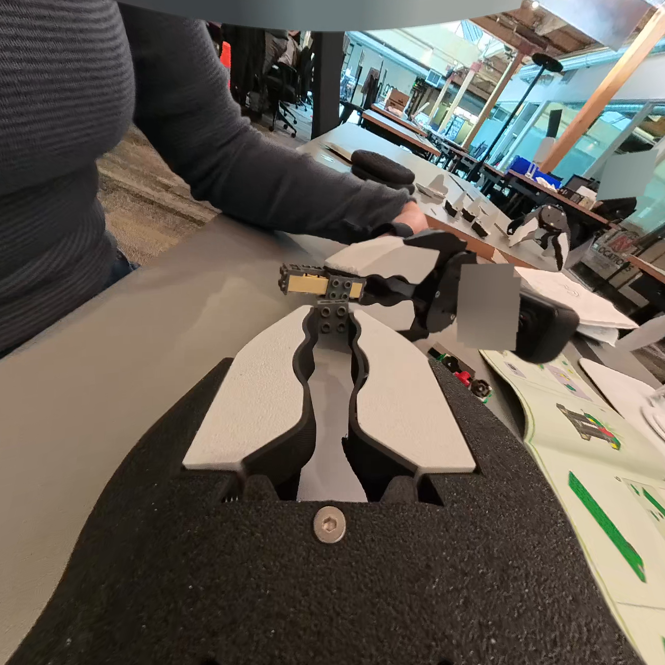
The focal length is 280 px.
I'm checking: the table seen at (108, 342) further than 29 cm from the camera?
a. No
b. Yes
a
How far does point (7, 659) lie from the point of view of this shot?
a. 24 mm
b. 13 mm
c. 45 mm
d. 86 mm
d
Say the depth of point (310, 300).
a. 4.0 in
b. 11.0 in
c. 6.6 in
b
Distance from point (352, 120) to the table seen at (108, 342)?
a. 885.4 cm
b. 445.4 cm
b
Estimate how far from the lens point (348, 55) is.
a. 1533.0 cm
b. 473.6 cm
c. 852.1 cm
b
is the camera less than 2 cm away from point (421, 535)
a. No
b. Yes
a
